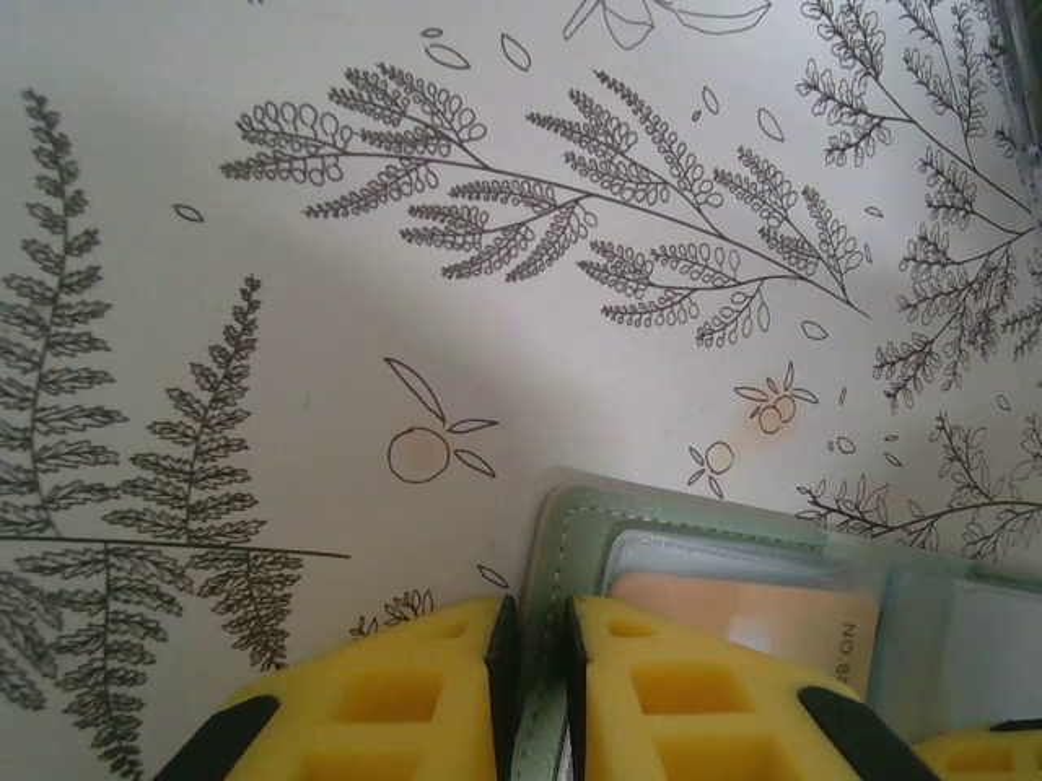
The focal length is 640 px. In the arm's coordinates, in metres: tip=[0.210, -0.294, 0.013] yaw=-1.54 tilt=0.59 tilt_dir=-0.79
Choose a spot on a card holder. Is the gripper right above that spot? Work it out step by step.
Card holder: at (573, 529)
Spot straight below the gripper: (537, 622)
Gap right in the image ≈ 0.007 m
Gap up in the image ≈ 0.013 m
Image right, in the arm's axes = (cos(yaw), sin(yaw)) = (cos(-1.54), sin(-1.54)) = (0.031, -1.000)
Image up, in the arm's axes = (-sin(yaw), cos(yaw)) = (1.000, 0.031)
Move = gap right × image right + gap up × image up = 0.007 × (0.031, -1.000) + 0.013 × (1.000, 0.031) = (0.013, -0.007) m
New position = tip + move = (0.210, -0.294) + (0.013, -0.007) = (0.223, -0.301) m
Distance to move = √(0.013² + (-0.007)²) = 0.015 m
Lined up (within 0.02 m)? 0.015 < 0.02, so yes
